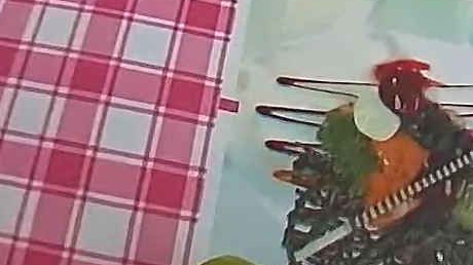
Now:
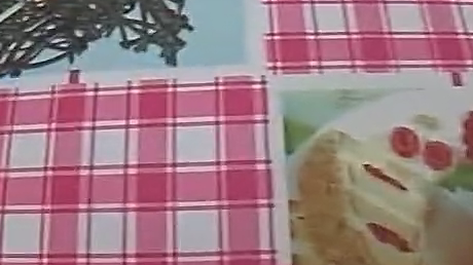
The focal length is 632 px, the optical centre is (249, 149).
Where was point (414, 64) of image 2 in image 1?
out of view
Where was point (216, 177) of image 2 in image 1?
out of view
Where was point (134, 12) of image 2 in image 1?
out of view
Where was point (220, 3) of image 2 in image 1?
out of view
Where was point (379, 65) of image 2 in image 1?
out of view
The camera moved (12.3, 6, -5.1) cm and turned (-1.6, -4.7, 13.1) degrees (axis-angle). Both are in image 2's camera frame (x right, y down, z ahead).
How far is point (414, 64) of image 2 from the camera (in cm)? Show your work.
Same point in image 1: out of view, so can't triangulate
Estimated depth ≈ 19.9 cm
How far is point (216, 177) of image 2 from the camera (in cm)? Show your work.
Same point in image 1: out of view, so can't triangulate
Estimated depth ≈ 18.4 cm
